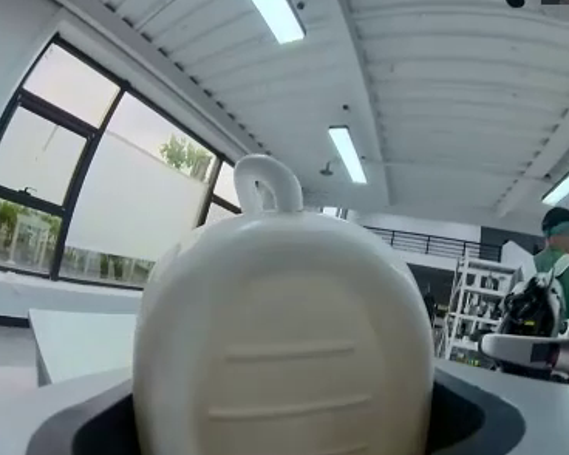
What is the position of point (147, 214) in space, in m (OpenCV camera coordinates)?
(-1.553, -0.169, 2.437)

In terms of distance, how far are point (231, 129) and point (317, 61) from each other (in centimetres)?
147.9

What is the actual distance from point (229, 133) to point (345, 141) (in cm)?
149.5

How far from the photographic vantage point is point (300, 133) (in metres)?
2.88

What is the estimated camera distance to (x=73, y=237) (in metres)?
1.75

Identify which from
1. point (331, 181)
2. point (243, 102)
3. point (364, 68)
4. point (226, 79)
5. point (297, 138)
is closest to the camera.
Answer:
point (364, 68)

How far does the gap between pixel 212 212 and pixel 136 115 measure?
159.1 centimetres

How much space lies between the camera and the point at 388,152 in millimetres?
2733

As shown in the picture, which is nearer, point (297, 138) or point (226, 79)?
point (226, 79)

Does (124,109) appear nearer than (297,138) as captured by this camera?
Yes

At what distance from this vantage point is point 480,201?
3012mm

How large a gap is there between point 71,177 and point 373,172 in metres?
3.53

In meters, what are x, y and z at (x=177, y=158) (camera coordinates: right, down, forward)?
(-1.306, -0.858, 2.675)

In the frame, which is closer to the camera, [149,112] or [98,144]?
[98,144]

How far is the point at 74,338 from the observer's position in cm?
41.1

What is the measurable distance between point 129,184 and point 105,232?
556mm

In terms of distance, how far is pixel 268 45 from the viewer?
1.70 m

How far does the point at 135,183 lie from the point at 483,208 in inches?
192.43

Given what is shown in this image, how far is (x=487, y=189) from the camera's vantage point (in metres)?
2.65

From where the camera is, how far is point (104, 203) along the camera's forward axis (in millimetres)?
1992

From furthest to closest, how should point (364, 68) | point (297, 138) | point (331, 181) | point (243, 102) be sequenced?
point (331, 181) → point (297, 138) → point (243, 102) → point (364, 68)

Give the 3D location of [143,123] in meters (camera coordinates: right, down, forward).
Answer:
(-1.524, -1.160, 2.221)

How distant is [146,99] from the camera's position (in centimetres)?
216.9
